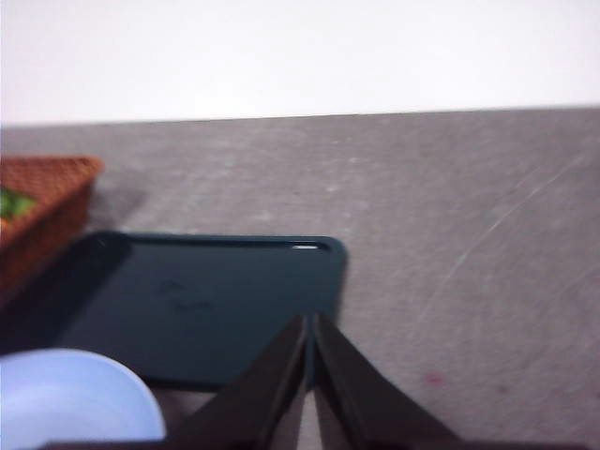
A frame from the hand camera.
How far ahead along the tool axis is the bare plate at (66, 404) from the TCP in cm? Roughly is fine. roughly 10 centimetres
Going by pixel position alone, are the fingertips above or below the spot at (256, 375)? above
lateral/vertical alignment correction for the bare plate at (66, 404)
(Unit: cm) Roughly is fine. left: 15 centimetres, then down: 13 centimetres
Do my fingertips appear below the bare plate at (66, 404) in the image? no
